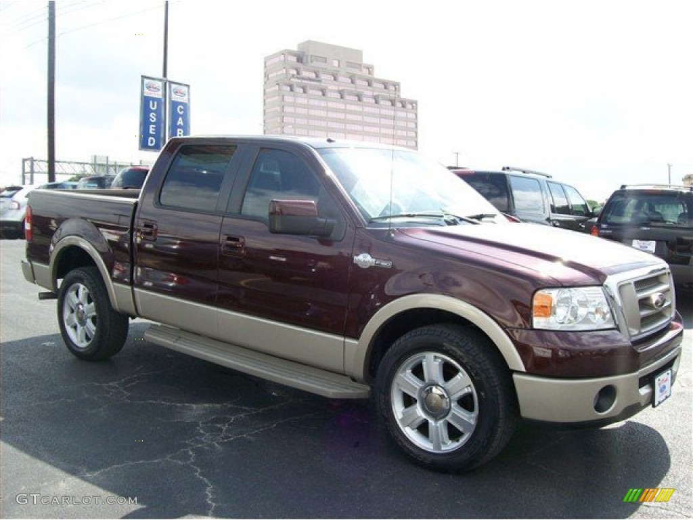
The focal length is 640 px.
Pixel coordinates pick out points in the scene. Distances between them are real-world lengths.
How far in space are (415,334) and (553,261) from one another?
2.79 ft

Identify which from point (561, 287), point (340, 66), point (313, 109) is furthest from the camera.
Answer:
point (340, 66)

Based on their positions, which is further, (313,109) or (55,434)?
(313,109)

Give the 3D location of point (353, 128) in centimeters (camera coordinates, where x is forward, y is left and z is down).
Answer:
(505, -6, -104)

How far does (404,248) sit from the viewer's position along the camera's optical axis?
3.67 meters

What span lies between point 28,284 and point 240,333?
23.6 feet

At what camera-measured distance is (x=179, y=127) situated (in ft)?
66.8

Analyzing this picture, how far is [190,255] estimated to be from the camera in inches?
185

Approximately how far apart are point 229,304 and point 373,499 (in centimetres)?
180

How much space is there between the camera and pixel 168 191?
5.08 meters

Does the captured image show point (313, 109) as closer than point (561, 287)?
No

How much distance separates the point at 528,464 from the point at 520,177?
6.86 metres

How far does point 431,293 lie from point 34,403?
309cm

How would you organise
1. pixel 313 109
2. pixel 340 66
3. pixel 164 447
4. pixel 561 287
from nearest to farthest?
pixel 561 287, pixel 164 447, pixel 313 109, pixel 340 66

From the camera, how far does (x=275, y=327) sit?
4207mm

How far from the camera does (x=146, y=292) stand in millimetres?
5074

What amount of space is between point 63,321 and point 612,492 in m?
4.77

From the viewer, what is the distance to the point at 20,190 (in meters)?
19.2

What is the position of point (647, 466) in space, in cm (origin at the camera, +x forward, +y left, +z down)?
(366, -172, 118)

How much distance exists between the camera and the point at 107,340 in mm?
5535

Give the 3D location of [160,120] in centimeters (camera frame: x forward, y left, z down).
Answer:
(1983, 577, -431)

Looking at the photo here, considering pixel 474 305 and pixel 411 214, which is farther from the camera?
pixel 411 214

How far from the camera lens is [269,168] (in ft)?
14.8
